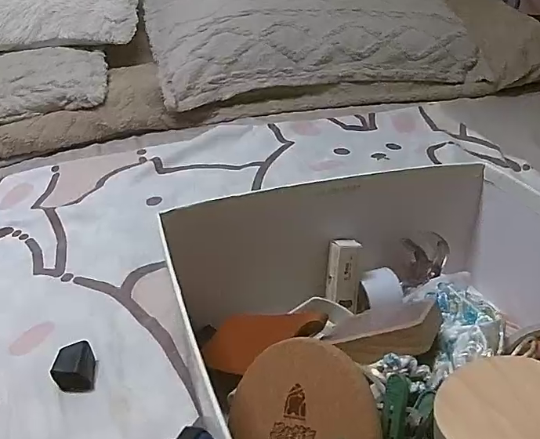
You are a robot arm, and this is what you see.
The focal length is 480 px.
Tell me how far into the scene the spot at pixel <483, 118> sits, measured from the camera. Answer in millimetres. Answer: Roughly 780 millimetres
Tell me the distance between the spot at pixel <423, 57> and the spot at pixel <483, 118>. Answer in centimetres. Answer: Roughly 21.3 centimetres
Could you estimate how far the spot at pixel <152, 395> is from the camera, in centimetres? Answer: Roughly 30.5 centimetres
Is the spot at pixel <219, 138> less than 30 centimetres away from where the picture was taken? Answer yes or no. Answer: No
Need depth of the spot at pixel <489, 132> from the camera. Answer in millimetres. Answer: Roughly 724 millimetres
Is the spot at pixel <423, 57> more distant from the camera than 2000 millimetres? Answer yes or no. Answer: No
